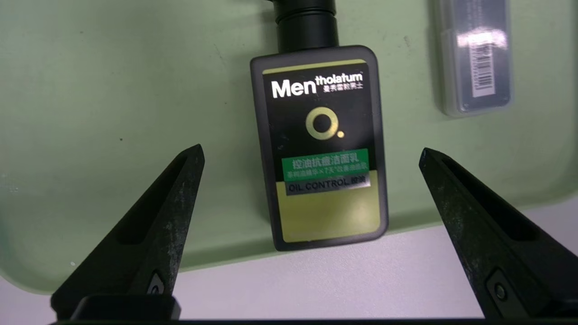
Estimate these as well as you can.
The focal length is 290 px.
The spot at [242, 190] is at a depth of 18.4 centimetres.
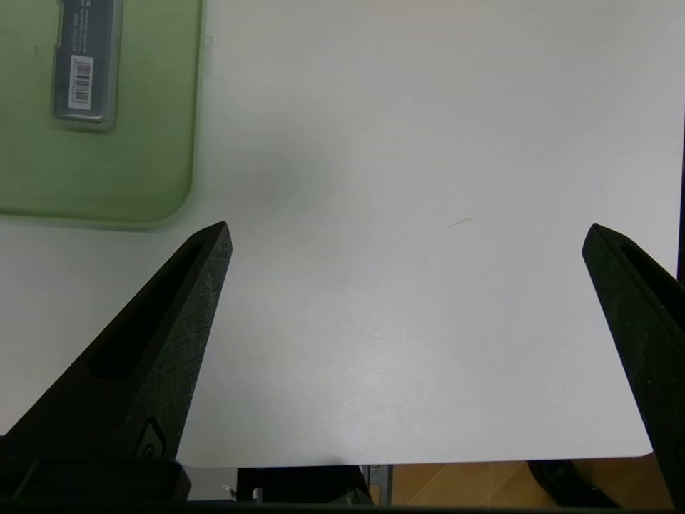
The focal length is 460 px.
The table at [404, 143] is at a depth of 35.4 centimetres.
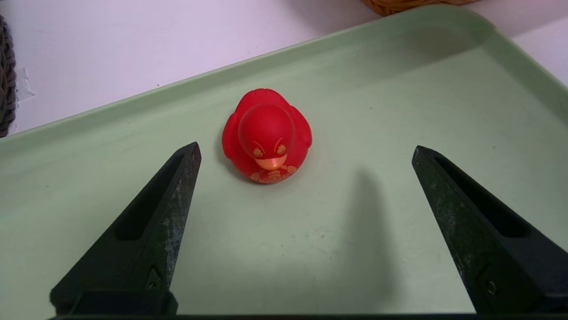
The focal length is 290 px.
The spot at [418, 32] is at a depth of 21.4 centimetres.
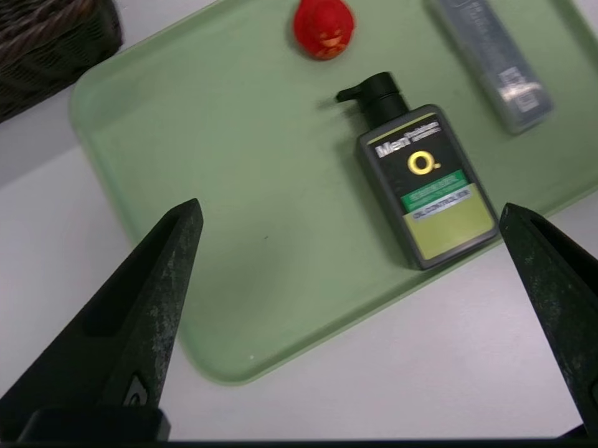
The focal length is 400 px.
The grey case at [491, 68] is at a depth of 28.9 centimetres.
